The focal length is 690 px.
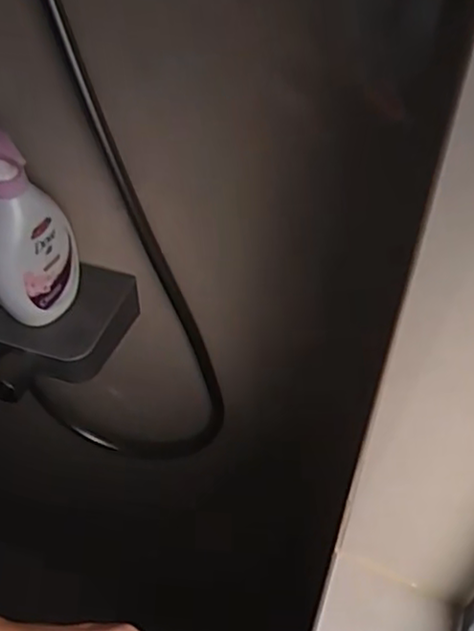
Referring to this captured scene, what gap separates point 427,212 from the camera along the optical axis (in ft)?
0.943

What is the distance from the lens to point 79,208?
72.2 centimetres

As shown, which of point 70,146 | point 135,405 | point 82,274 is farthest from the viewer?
point 135,405

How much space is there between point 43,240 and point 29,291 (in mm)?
54

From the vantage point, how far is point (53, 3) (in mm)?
540

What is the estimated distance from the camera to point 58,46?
571 mm

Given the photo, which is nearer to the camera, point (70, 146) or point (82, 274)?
point (70, 146)

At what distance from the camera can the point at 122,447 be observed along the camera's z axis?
40.35 inches

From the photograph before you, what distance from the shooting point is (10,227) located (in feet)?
2.108

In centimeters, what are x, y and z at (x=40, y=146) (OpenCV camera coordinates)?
(-19.6, -16.8, 68.8)

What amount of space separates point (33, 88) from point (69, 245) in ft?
0.545

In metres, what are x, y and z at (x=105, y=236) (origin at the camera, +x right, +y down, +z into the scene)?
(-0.141, -0.083, 0.739)

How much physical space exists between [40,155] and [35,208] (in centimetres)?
7.1

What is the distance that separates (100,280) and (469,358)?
1.818ft

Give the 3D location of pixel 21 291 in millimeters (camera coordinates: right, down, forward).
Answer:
(-217, -24, 687)

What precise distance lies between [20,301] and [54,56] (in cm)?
24.0

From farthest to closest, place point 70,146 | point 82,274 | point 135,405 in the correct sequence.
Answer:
1. point 135,405
2. point 82,274
3. point 70,146

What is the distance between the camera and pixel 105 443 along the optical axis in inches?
40.14

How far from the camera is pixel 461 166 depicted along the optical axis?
10.40 inches

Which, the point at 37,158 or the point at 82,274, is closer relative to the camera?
the point at 37,158

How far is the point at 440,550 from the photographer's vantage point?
0.453m

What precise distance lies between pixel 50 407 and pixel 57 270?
346 mm
